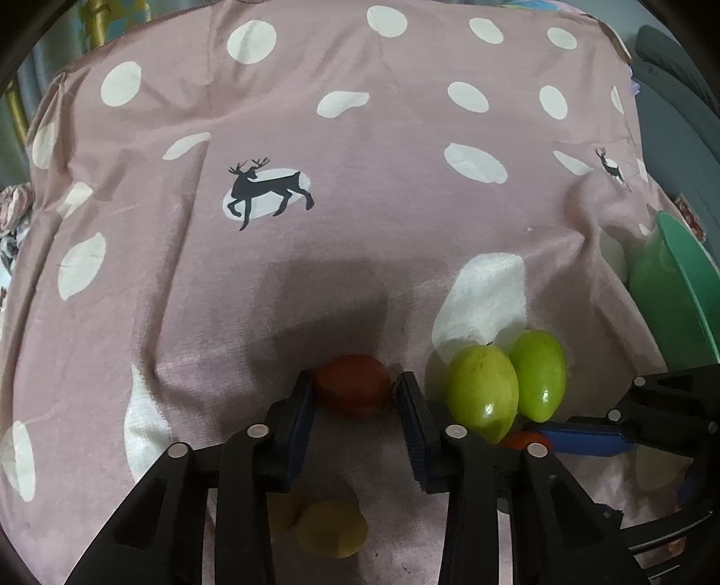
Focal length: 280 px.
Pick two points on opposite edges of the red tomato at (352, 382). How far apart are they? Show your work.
Actual size ≈ 2.6 cm
Endpoints: (347, 355), (359, 416)
Size in pixels = √((359 - 347)² + (416 - 355)²) = 62 px
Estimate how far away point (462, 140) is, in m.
0.250
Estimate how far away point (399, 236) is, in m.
0.169
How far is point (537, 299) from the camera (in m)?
0.143
